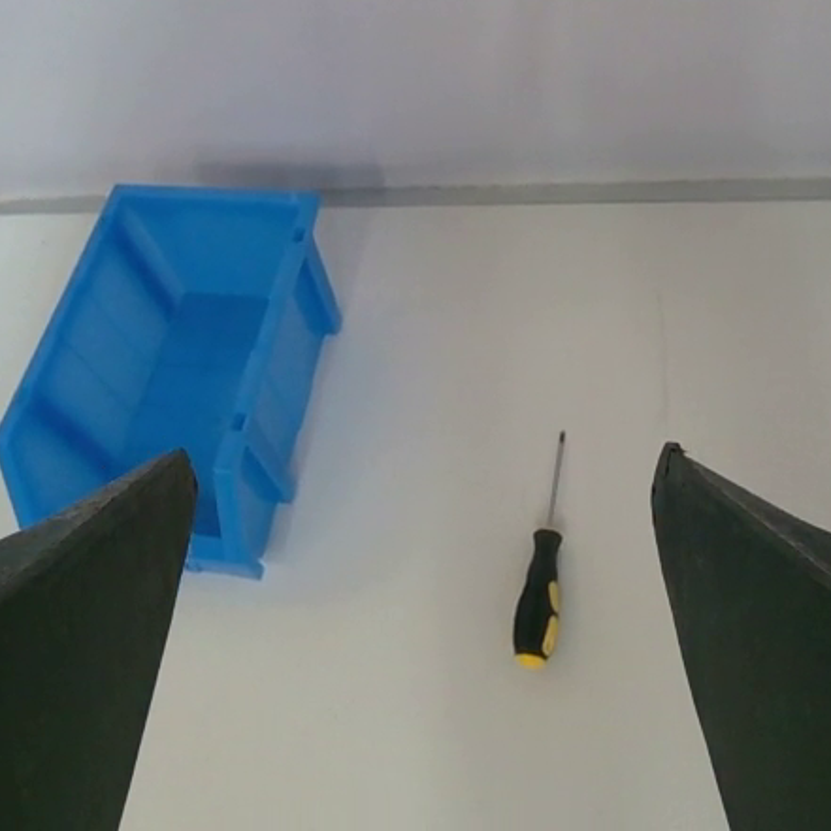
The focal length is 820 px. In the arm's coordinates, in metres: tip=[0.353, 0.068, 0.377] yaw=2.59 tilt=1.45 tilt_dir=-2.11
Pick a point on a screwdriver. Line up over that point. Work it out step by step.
Screwdriver: at (536, 624)
Spot straight below the gripper: (514, 748)
Offset right in the picture ~ 0.018 m
Offset up in the picture ~ 0.063 m
Picture right, in the arm's axes = (cos(yaw), sin(yaw)) = (cos(2.59), sin(2.59)) = (-0.852, 0.524)
Picture up, in the arm's axes = (-sin(yaw), cos(yaw)) = (-0.524, -0.852)
Move = offset right * picture right + offset up * picture up = 0.018 * (-0.852, 0.524) + 0.063 * (-0.524, -0.852) = (-0.048, -0.044) m
Goal = tip + move = (0.353, 0.068) + (-0.048, -0.044) = (0.305, 0.024) m
Length of the move = sqrt((-0.048)**2 + (-0.044)**2) = 0.065 m
Already lined up (within 0.02 m)? 0.065 >= 0.02, so no
